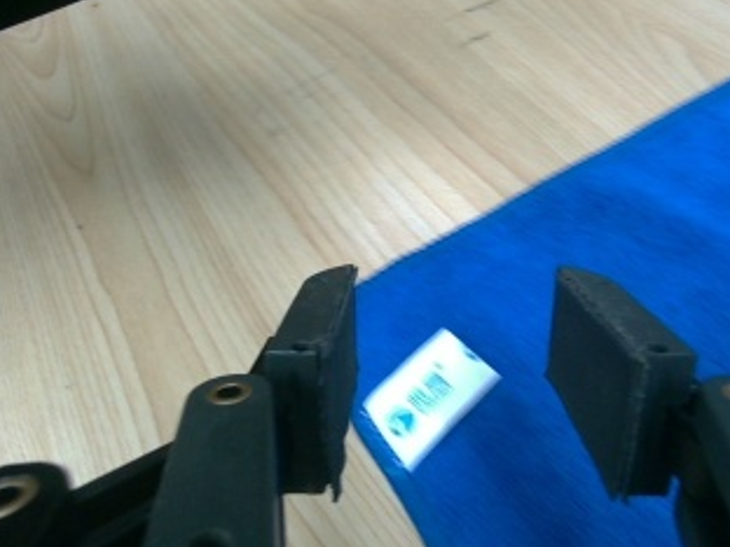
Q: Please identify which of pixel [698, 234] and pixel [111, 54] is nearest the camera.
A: Pixel [698, 234] is nearer.
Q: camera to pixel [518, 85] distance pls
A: About 8.1 in.
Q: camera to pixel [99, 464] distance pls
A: 5.9 in or so.
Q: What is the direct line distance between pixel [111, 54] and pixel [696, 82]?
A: Straight line: 10.6 in.
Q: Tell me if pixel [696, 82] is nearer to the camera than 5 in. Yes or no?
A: no
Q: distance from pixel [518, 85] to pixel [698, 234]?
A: My estimate is 3.7 in.
